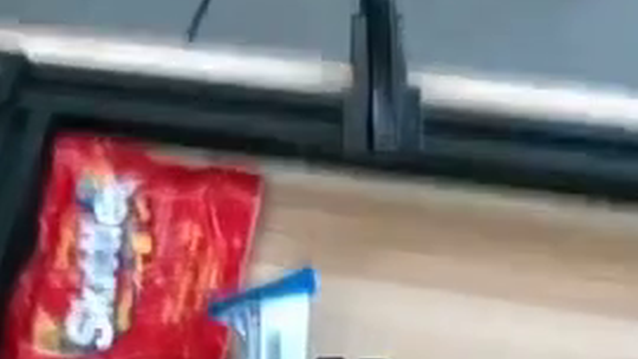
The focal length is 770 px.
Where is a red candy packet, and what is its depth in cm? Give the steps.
Pixel: (150, 220)
Edge pixels: (36, 249), (225, 292)
Size in pixels = sqrt((225 - 36)^2 + (292 - 249)^2) = 194 px
True size ≈ 6.3 cm
Distance = focal length * true size / size in pixels = 770 * 6.3 / 194 = 25.0 cm
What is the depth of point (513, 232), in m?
0.25
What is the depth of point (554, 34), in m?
1.33
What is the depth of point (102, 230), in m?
0.25
